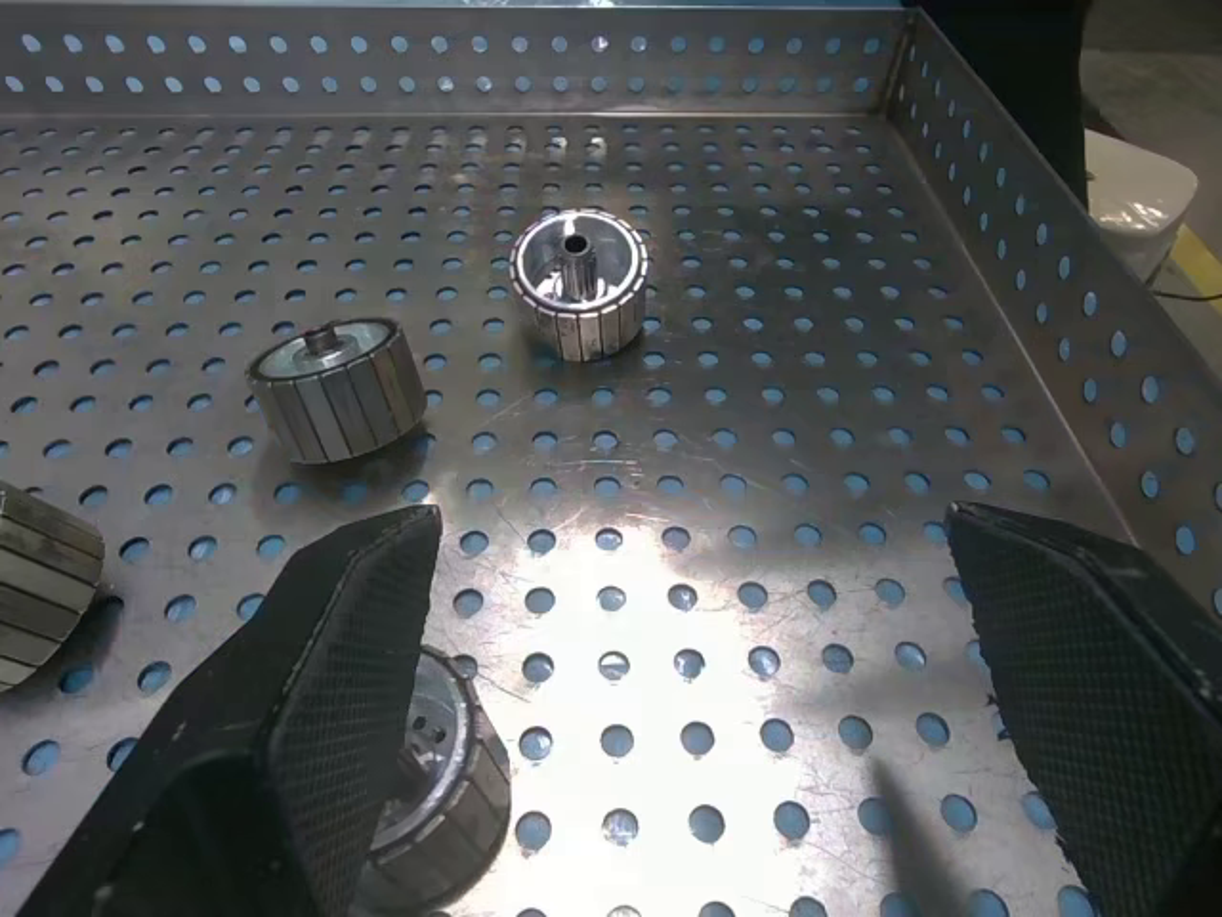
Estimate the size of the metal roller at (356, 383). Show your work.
Actual size ~ 3.6 cm
Edge pixels: (267, 419), (412, 361)
Apparent size = sqrt((412 - 267)**2 + (419 - 361)**2) = 156 px
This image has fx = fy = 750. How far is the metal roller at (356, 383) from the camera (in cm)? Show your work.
Depth = focal length * actual size / apparent size = 750 * 3.6 / 156 = 17.3 cm
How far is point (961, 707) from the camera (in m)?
0.149
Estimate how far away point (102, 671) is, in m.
0.154
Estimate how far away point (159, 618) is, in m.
0.162
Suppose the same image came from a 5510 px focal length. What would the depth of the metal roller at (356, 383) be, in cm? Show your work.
Depth = focal length * actual size / apparent size = 5510 * 3.6 / 156 = 127.2 cm
